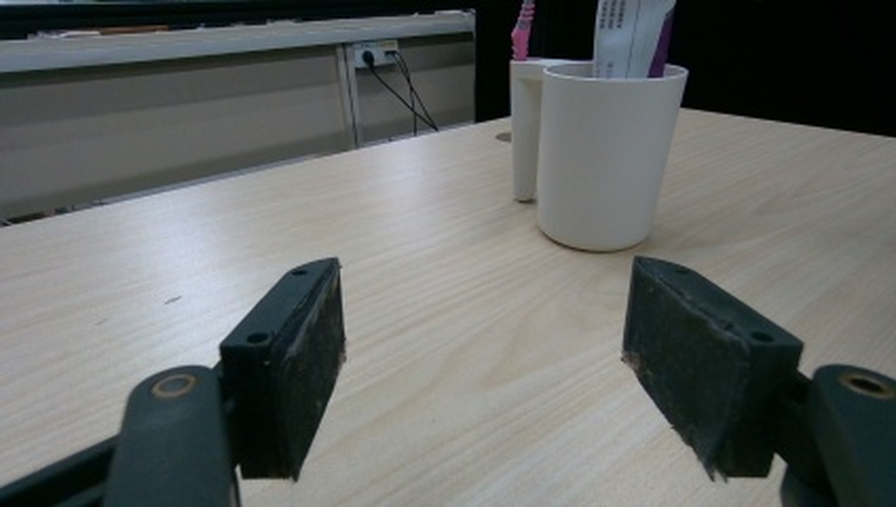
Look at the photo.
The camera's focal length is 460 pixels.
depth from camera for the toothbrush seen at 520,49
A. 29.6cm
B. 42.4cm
A
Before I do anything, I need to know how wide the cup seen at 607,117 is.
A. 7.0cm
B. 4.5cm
A
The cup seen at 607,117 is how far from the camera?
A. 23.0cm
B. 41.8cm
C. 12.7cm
A
